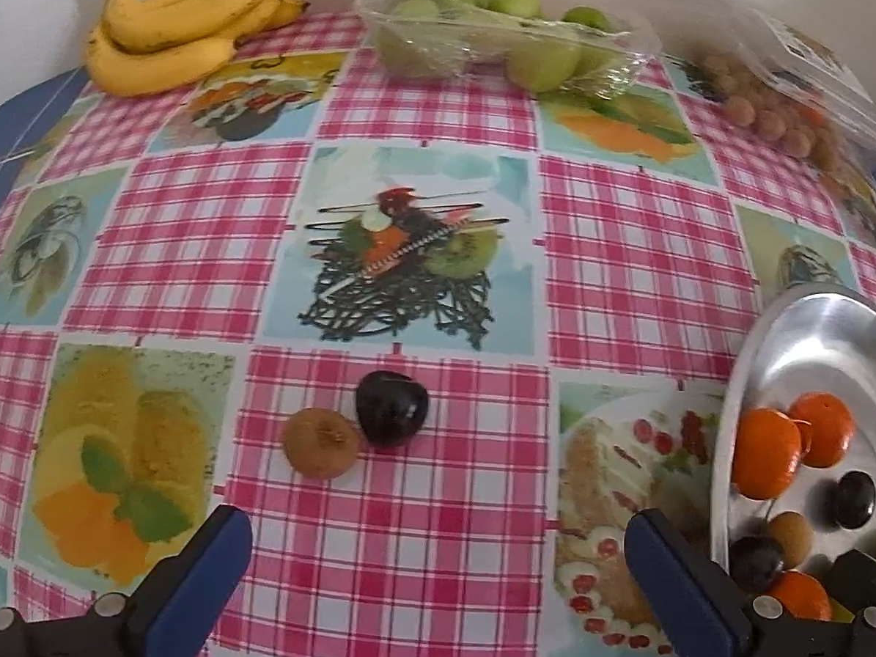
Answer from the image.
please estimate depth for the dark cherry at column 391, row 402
About 15.1cm from the camera.

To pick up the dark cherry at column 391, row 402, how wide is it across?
My estimate is 2.5cm.

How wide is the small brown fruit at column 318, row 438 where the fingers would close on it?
2.6cm wide.

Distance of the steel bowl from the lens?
Its depth is about 17.7cm.

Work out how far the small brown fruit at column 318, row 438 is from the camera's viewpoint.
Somewhere near 14.4cm.

